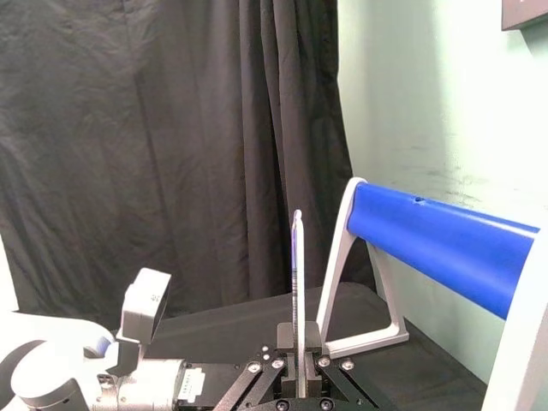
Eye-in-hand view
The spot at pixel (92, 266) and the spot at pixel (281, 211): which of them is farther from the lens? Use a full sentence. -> Checking the spot at pixel (92, 266) against the spot at pixel (281, 211), the farther from the camera turns out to be the spot at pixel (92, 266).
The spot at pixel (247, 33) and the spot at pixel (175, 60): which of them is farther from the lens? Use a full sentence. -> Checking the spot at pixel (247, 33) against the spot at pixel (175, 60), the farther from the camera turns out to be the spot at pixel (175, 60).
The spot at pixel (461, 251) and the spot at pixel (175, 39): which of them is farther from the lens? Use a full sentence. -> Checking the spot at pixel (461, 251) against the spot at pixel (175, 39), the farther from the camera turns out to be the spot at pixel (175, 39).
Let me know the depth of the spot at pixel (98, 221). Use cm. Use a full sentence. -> From the lens, the spot at pixel (98, 221) is about 125.1 cm away.
